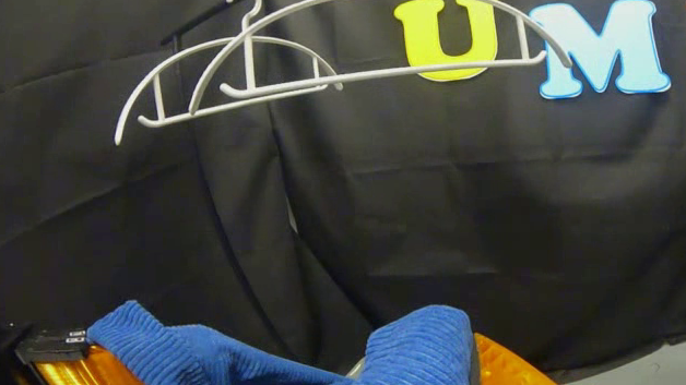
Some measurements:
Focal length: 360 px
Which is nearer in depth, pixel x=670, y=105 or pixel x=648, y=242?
pixel x=670, y=105

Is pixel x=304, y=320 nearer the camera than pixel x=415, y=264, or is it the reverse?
pixel x=415, y=264

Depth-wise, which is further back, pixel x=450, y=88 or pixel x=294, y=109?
pixel x=294, y=109

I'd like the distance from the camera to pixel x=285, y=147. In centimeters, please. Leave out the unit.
124.0

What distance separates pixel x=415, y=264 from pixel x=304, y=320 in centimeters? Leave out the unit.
60.2

